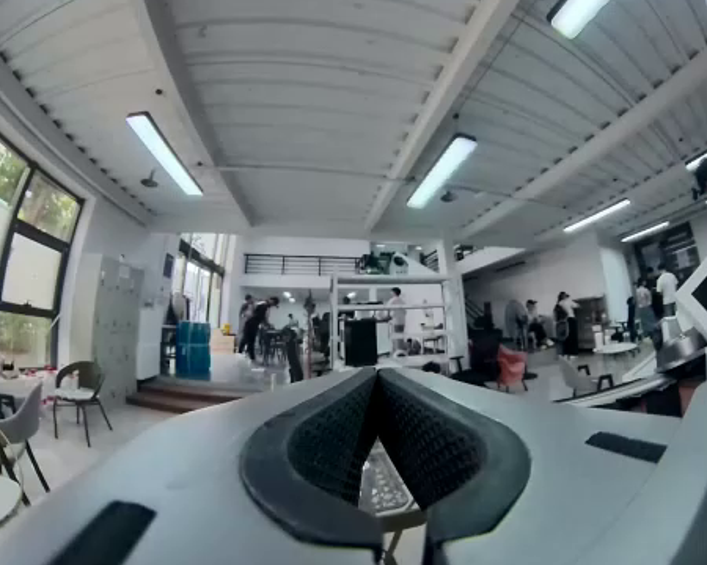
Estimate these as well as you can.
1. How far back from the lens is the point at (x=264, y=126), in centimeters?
172.3
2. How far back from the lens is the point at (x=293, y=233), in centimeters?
360.6
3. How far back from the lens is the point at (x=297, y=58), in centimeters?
113.5
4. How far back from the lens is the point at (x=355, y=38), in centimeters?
100.3
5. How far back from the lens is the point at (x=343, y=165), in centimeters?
230.6
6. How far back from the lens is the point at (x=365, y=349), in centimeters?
237.2
